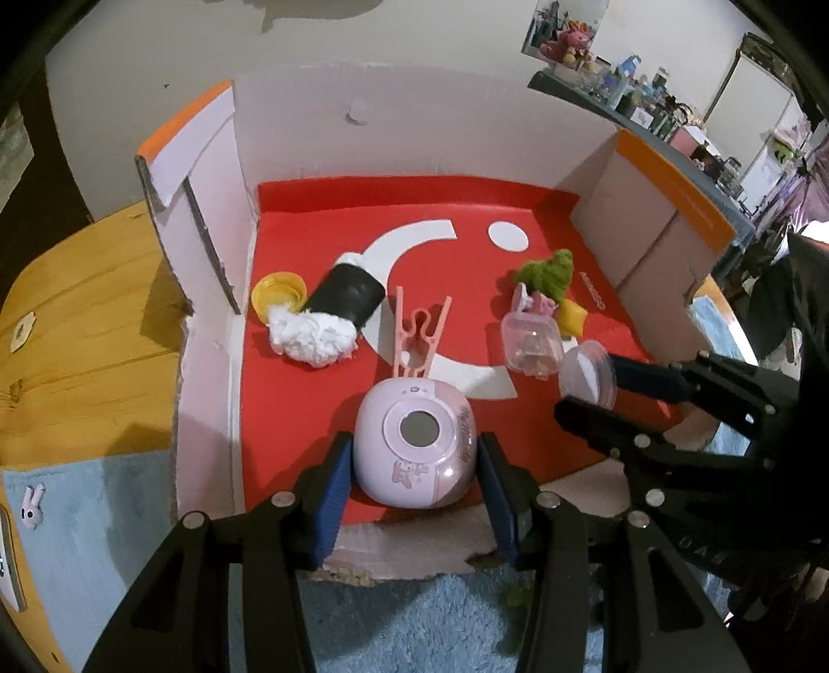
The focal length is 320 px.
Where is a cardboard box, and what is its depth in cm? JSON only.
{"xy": [653, 217], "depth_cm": 16.3}
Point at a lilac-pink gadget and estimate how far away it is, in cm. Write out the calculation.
Position in the image: (415, 445)
Edge pixels: (354, 442), (475, 442)
Apparent size = 475 − 354 = 121 px
Actual size ≈ 4.2 cm
Depth = focal length × actual size ÷ apparent size = 320 × 4.2 ÷ 121 = 11.1 cm
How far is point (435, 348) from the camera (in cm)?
14.6
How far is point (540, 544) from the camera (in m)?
0.064
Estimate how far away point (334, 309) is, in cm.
14.3
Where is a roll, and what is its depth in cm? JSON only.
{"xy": [345, 297], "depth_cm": 14.5}
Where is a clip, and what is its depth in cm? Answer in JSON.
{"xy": [420, 331], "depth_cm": 15.3}
